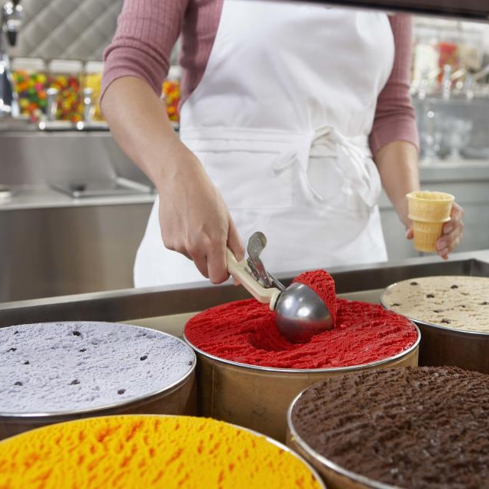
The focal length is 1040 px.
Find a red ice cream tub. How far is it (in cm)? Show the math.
Position in the image: (283, 365)
Edge pixels: (198, 374), (418, 331)
Span in pixels = sqrt((418 - 198)**2 + (374 - 331)**2) = 224 px
Actual span ~ 22.9 cm
Distance from the camera = focal length * actual span / span in pixels = 1040 * 22.9 / 224 = 106.3 cm
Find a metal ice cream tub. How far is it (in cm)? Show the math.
Position in the image: (269, 388)
Edge pixels: (200, 399), (416, 363)
Span in pixels = sqrt((416 - 200)**2 + (399 - 363)**2) = 219 px
Actual span ~ 21.5 cm
Distance from the camera = focal length * actual span / span in pixels = 1040 * 21.5 / 219 = 102.1 cm
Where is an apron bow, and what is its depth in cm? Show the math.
Position in the image: (344, 160)
Edge pixels: (293, 144), (376, 179)
Span in pixels = sqrt((376 - 293)**2 + (179 - 144)**2) = 90 px
Actual span ~ 12.8 cm
Distance from the camera = focal length * actual span / span in pixels = 1040 * 12.8 / 90 = 147.9 cm
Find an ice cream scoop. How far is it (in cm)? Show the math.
Position in the image: (286, 303)
Edge pixels: (227, 261), (326, 330)
Span in pixels = sqrt((326 - 227)**2 + (330 - 261)**2) = 121 px
Actual span ~ 13.0 cm
Distance from the camera = focal length * actual span / span in pixels = 1040 * 13.0 / 121 = 111.7 cm
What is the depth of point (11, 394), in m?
0.961
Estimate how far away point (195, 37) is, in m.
1.414
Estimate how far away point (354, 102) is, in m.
1.501
